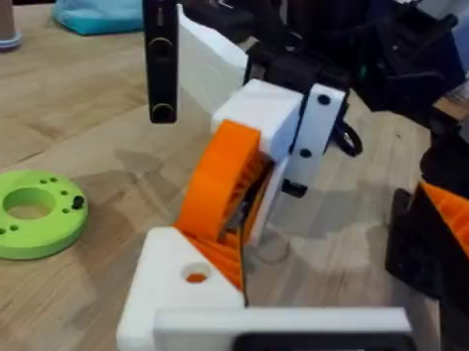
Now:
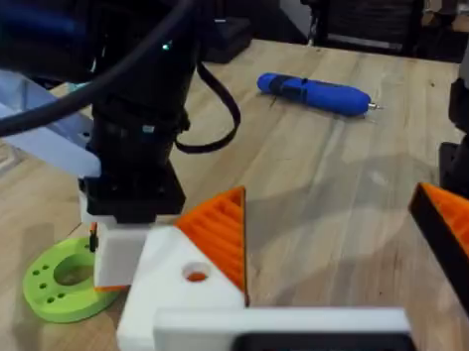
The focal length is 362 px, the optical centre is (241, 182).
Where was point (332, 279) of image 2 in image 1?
[283, 281]
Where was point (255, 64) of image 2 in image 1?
hidden
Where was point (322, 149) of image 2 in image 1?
hidden
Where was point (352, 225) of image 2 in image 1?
[309, 237]
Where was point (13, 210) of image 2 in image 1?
out of view
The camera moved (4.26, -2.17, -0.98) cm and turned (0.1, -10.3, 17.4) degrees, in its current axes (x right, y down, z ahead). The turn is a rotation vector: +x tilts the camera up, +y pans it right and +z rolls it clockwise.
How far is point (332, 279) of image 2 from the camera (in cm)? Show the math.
Same point in image 1: (283, 281)
Lens distortion: small
With the camera's turn undone = (283, 281) rotated by (-0.1, 10.3, -17.4) degrees = (380, 258)
Disparity in x = 380 - 332 = 48 px
Pixels from centre = 380 - 241 = 139 px
Depth = (focal length * move right - pixels from centre * move ahead) / disparity = (362 * 4.26 - 139 * (-0.98)) / 48 = (1542.12 - (-136.22)) / 48 = 1678.34 / 48 = 35.0 cm
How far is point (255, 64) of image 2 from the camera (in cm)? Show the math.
Same point in image 1: hidden, so can't triangulate
Depth by eye ≈ 80.6 cm
